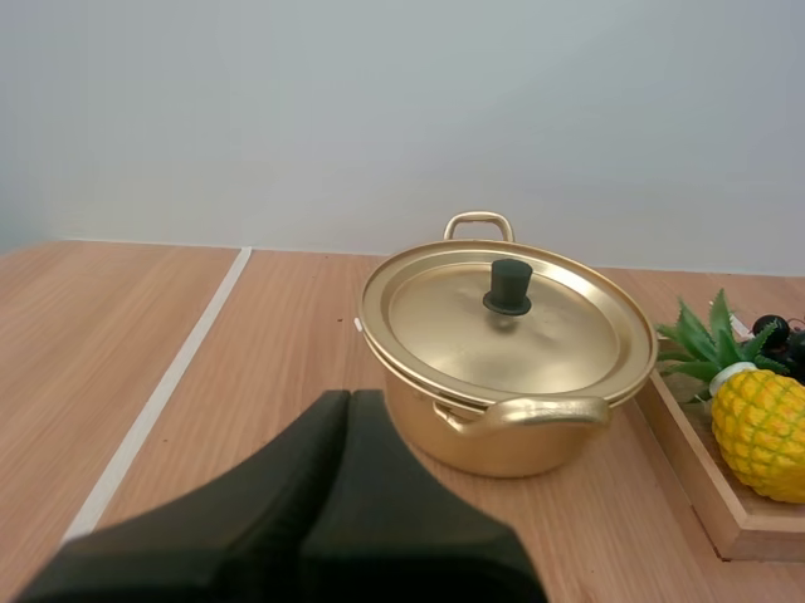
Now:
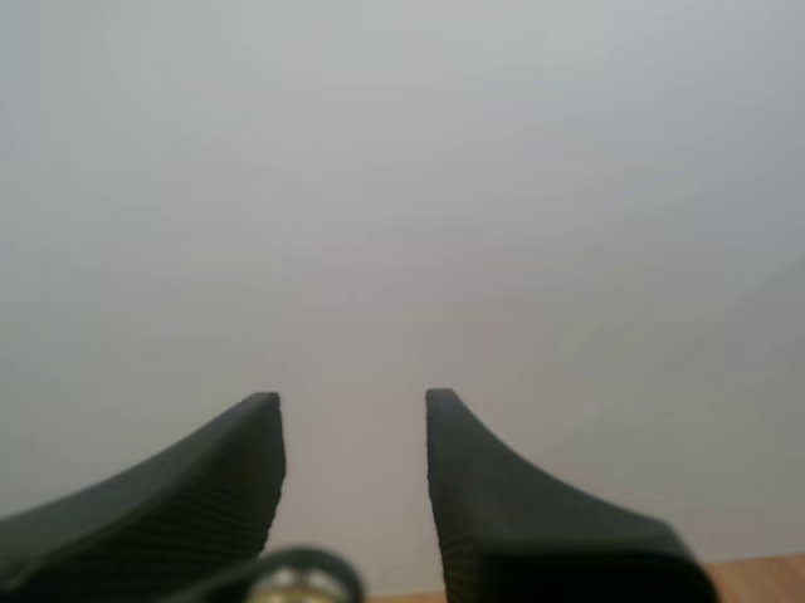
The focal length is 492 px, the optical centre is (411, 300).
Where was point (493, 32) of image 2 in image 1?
out of view
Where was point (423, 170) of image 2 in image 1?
out of view
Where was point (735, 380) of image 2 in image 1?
out of view
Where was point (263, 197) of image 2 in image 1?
out of view
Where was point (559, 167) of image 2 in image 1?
out of view
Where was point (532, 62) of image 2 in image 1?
out of view
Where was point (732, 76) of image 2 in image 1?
out of view
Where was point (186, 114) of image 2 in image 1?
out of view
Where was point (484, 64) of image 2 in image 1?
out of view
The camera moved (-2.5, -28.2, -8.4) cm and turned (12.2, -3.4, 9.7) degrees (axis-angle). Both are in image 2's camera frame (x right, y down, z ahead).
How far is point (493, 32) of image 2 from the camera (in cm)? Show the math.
Match in image 1: out of view, so can't triangulate
Depth by eye ≈ 36.8 cm
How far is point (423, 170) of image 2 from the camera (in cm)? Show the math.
Match in image 1: out of view, so can't triangulate
Depth by eye ≈ 40.2 cm
